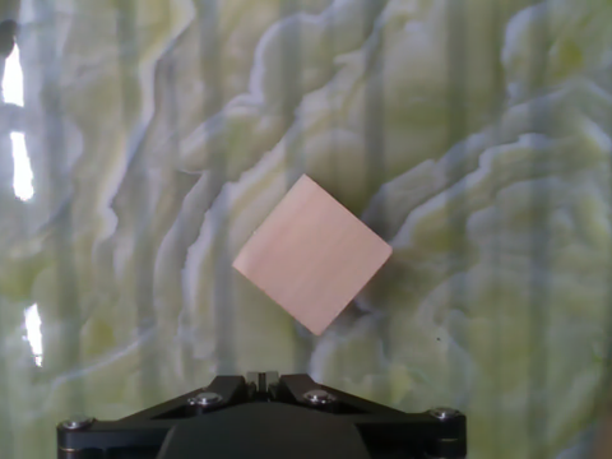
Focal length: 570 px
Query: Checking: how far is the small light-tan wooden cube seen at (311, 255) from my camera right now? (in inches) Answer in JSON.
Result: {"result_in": 9.7}
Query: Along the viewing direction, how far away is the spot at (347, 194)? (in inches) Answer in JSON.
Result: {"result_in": 11.4}
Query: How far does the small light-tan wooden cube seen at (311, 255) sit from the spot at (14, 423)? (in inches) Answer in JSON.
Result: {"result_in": 7.4}
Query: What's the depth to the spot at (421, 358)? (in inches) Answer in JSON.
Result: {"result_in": 11.9}
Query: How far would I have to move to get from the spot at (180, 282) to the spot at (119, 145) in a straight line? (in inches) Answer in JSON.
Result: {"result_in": 3.0}
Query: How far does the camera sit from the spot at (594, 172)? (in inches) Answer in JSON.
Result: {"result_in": 11.5}
